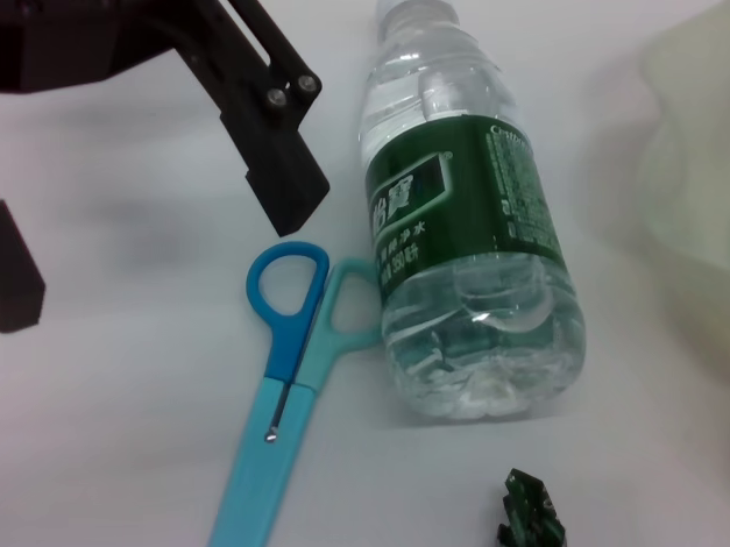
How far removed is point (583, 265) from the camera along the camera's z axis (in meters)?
0.273

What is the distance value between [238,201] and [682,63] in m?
0.173

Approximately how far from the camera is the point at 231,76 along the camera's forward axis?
17.3 centimetres

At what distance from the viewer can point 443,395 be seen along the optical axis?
210 mm

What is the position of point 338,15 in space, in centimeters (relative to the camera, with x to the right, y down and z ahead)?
(-1.3, -12.4, 34.1)

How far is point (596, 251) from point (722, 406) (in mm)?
71

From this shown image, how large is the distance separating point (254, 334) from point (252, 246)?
0.122 ft

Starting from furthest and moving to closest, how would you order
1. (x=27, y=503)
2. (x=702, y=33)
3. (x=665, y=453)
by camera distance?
(x=702, y=33)
(x=665, y=453)
(x=27, y=503)

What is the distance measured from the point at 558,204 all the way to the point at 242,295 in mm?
133

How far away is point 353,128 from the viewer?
0.301m

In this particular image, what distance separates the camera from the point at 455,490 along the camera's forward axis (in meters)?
0.220

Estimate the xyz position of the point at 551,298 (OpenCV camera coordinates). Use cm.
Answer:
(5.2, 0.7, 19.8)

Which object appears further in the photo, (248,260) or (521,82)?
(521,82)

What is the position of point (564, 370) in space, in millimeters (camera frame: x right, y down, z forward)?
(58, 28, 205)

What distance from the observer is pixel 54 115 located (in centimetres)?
28.9

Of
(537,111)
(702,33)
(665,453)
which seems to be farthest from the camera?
(537,111)

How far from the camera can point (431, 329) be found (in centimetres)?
19.6

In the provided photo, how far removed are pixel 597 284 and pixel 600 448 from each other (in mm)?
66

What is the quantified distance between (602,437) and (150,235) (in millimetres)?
174

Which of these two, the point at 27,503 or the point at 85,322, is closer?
the point at 27,503

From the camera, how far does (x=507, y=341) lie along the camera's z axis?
191 millimetres

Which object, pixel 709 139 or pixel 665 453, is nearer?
pixel 665 453

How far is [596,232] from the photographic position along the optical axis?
0.927ft
